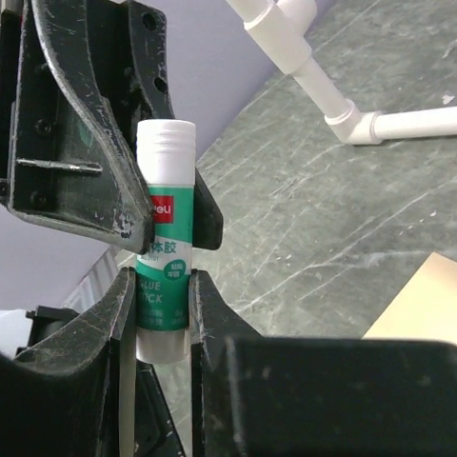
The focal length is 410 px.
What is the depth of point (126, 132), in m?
0.17
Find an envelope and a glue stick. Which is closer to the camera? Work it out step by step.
Envelope: pixel (455, 307), depth ≈ 30.2 cm
Glue stick: pixel (166, 137), depth ≈ 13.2 cm
Depths: 13.2 < 30.2
Closer to the camera: glue stick
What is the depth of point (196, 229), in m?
0.15
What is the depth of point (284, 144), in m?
0.56
